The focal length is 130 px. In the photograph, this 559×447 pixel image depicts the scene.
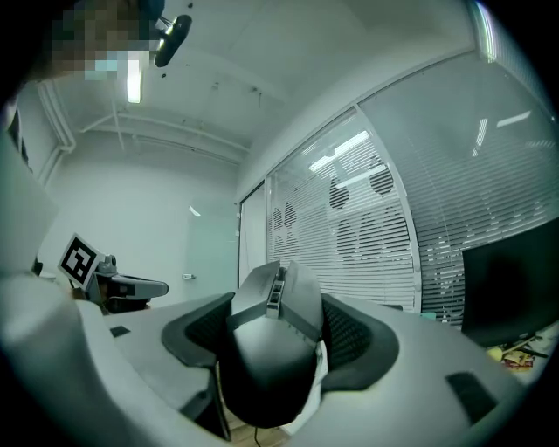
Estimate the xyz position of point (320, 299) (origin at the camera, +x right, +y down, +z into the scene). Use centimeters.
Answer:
(2.6, 4.7, 7.8)

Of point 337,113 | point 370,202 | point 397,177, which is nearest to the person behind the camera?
point 397,177

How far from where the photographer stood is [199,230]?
187.6cm

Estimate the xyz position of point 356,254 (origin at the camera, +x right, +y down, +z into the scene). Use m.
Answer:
(0.448, 0.163, 0.702)

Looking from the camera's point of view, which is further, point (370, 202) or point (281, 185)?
point (281, 185)

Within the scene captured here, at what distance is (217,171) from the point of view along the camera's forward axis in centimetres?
229.9

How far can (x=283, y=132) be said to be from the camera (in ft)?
4.803

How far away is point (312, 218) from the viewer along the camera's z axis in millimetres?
1015

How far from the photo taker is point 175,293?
1452 mm

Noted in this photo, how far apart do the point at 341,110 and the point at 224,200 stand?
211.6 centimetres

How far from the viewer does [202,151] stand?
213.3 cm

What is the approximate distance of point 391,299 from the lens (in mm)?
488

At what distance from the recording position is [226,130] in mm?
1977

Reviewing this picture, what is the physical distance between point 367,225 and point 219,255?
1.983 metres

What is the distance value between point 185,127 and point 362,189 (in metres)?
2.667

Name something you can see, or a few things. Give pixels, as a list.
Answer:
- black mouse (266, 349)

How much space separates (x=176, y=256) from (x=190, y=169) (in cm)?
150.6

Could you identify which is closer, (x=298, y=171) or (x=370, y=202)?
(x=370, y=202)
